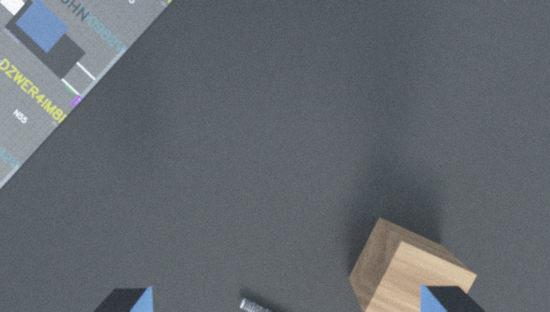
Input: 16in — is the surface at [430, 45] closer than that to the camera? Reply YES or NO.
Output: YES.
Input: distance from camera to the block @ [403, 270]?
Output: Approximately 160mm.
